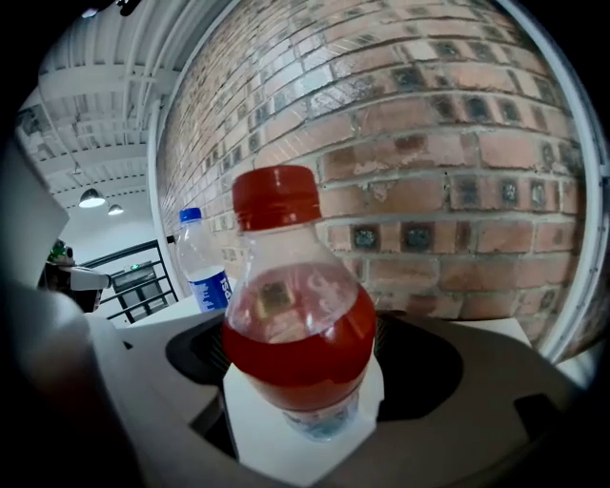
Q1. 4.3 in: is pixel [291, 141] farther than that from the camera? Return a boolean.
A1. True

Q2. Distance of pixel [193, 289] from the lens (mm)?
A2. 164 mm

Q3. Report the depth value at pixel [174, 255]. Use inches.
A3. 53.6 in

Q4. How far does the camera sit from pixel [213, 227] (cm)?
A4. 53.0 cm

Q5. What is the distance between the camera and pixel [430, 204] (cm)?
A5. 16.2 cm

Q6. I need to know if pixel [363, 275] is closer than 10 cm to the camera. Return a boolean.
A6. False

